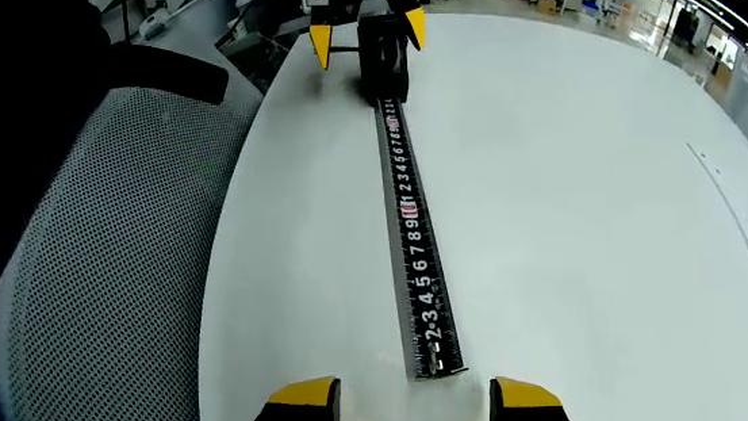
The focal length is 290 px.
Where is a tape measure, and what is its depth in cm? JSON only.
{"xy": [418, 274], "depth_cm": 16.4}
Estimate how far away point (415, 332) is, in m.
0.145
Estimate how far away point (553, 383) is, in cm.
13.6
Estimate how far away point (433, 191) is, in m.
0.205
